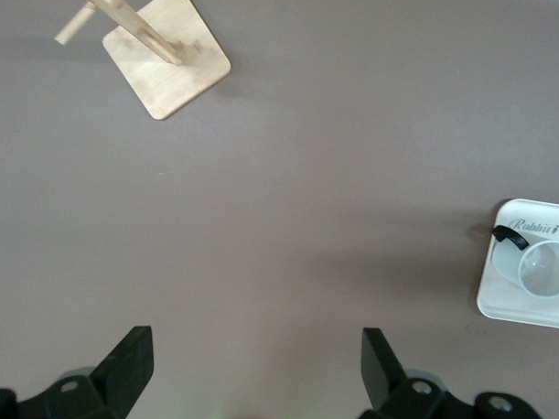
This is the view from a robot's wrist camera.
How far is the tray at <496, 296> from where the picture was taken, in inches? Just the number. Answer: 25.2
How far is the spot at pixel <477, 160> from me, looking through this camera, in inches? Just the number. Answer: 24.0
Could you estimate how far the spot at pixel <424, 382> is from the camera, in inches? Just the number. Answer: 4.2
